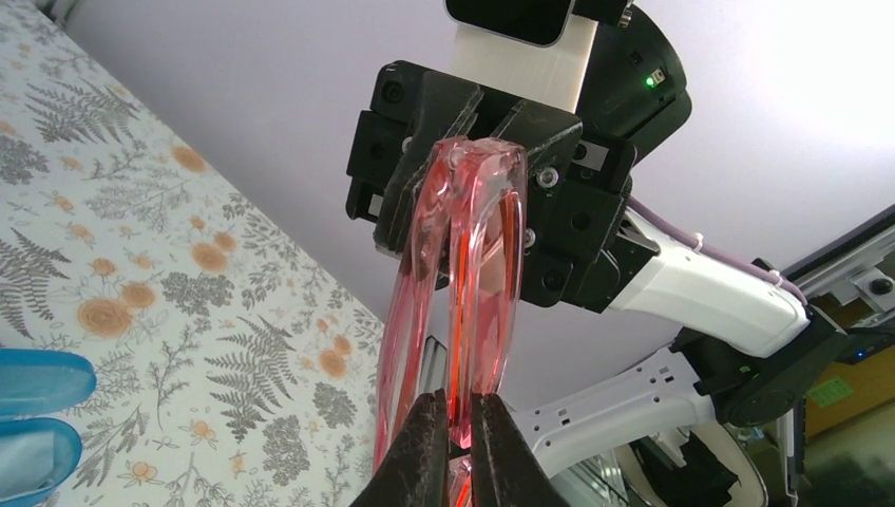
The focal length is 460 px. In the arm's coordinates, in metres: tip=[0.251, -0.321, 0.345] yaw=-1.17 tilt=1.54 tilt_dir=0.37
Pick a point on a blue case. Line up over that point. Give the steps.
Blue case: at (48, 377)
Where the gripper would land: below the picture
Offset right in the picture: about -0.093 m
Offset up in the picture: about 0.145 m
Picture right, in the arm's axes = (cos(yaw), sin(yaw)) = (cos(-1.17), sin(-1.17)) = (0.390, -0.921)
Picture up, in the arm's axes = (-sin(yaw), cos(yaw)) = (0.921, 0.390)
Move = offset right * picture right + offset up * picture up = -0.093 * (0.390, -0.921) + 0.145 * (0.921, 0.390) = (0.097, 0.142) m
Target = tip + move = (0.251, -0.321) + (0.097, 0.142) = (0.348, -0.179) m
Distance to move = sqrt(0.097^2 + 0.142^2) = 0.172 m
Lined up already (within 0.02 m)? 0.172 >= 0.02, so no
